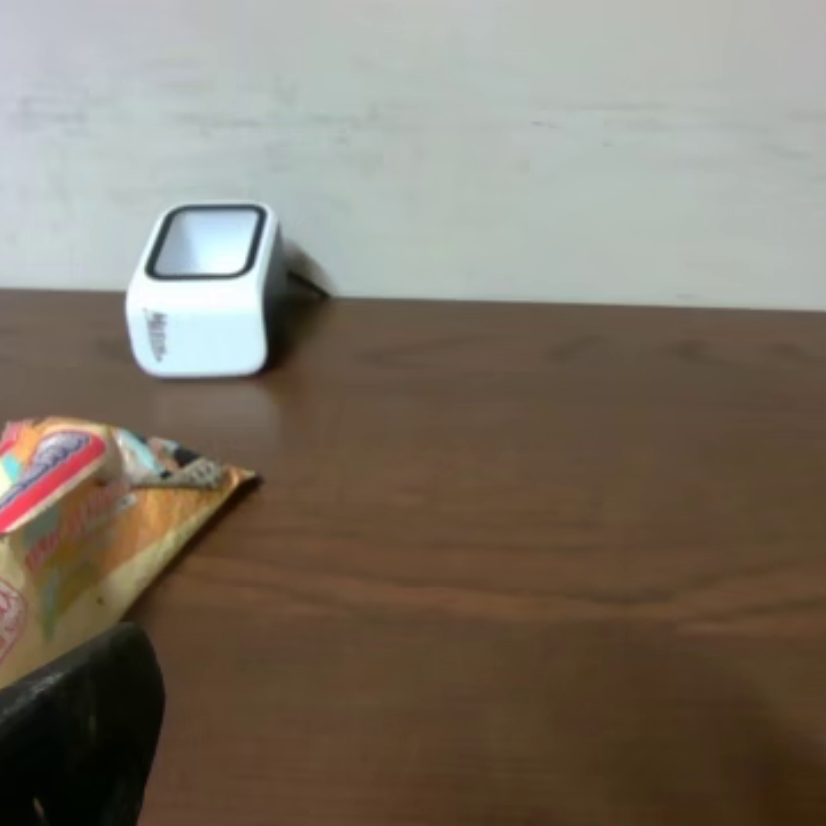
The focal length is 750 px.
> How far forward must the end effector still travel before its fingertips come level with the scanner (centimeters)?
38.3cm.
> Tell me the sideways distance I'd have to cover to line up with the scanner. Measure in centimeters.
20.1cm left.
